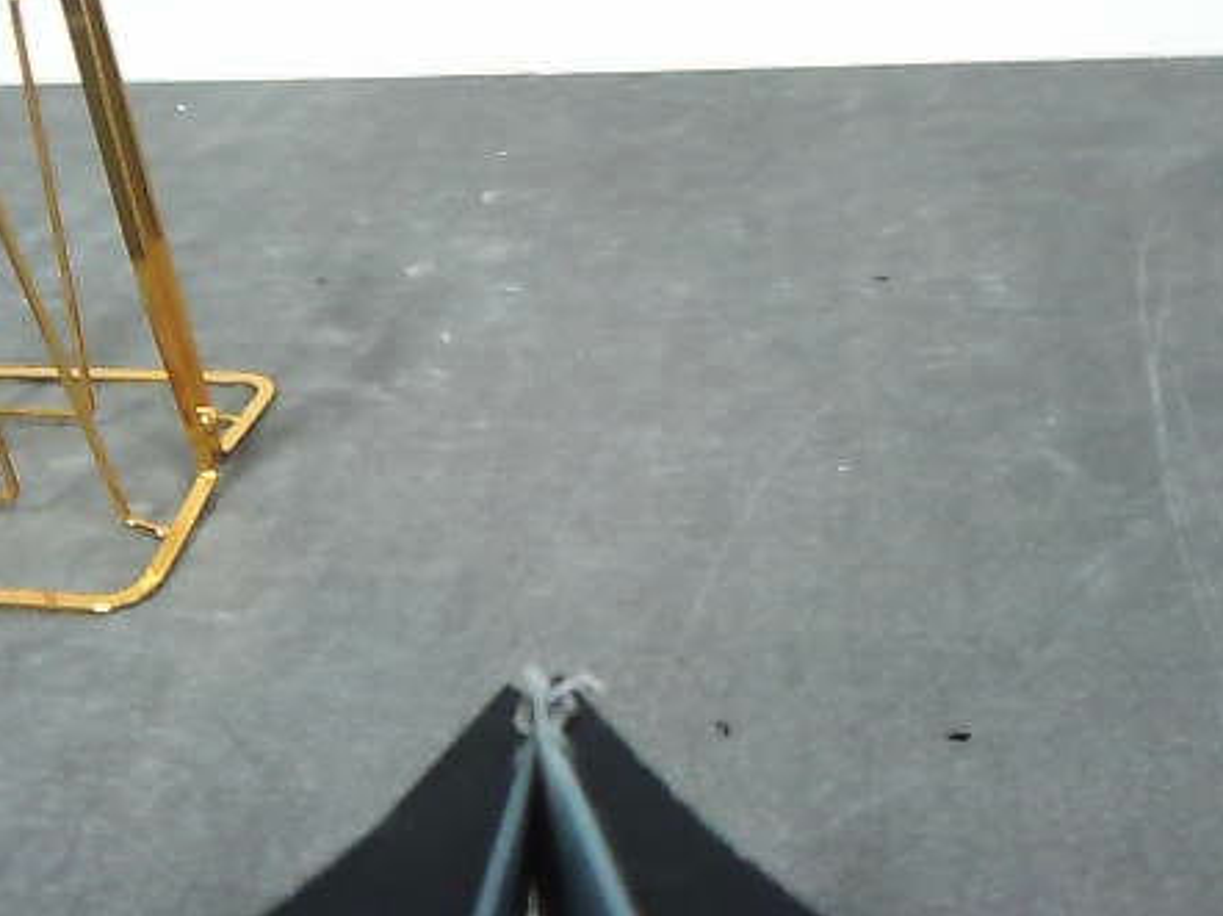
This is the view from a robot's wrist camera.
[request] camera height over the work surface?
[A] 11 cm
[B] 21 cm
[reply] B
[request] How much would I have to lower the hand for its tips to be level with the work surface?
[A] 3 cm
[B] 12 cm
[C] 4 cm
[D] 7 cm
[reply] B
